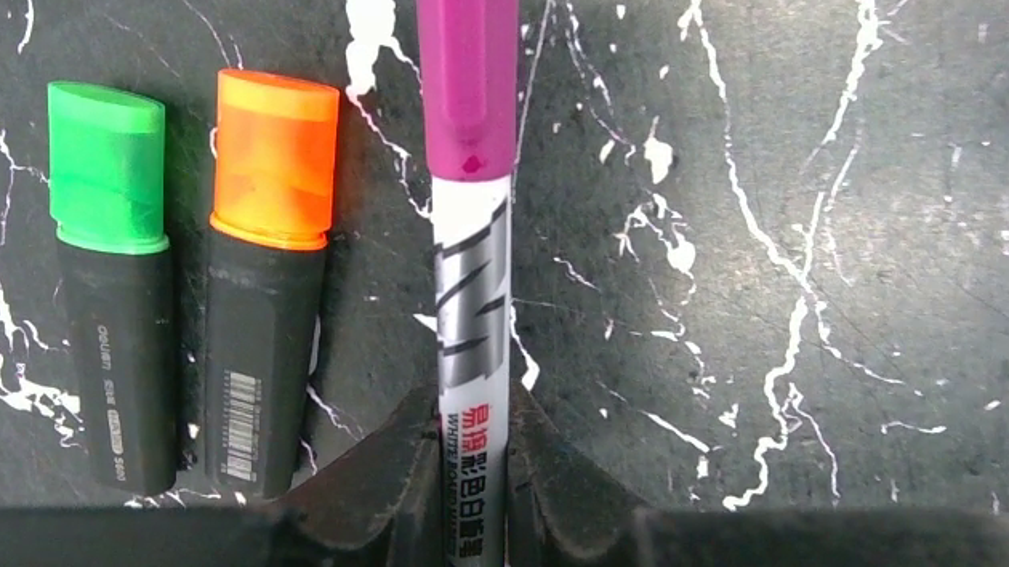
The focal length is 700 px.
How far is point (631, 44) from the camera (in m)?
0.140
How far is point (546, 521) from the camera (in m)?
0.074
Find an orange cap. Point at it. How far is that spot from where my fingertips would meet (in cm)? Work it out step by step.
Where the fingertips would meet: at (472, 390), depth ~ 14.9 cm
Orange cap: at (277, 109), depth ~ 14.0 cm
Ahead = object depth - fingertip depth = 14.0 - 14.9 = -0.9 cm
Right of the fingertips ~ -3.9 cm
Down from the fingertips ~ -5.8 cm
Straight-line distance = sqrt(ahead**2 + right**2 + down**2) = sqrt((-0.9)**2 + (-3.9)**2 + (-5.8)**2) = 7.0 cm
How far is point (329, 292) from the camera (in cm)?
17.1
